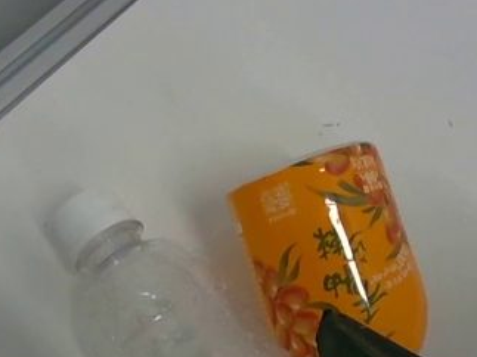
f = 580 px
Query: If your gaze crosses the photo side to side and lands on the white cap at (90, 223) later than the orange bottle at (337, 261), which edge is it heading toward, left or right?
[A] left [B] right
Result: A
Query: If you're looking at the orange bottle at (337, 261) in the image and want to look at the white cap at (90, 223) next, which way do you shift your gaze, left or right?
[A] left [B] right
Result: A
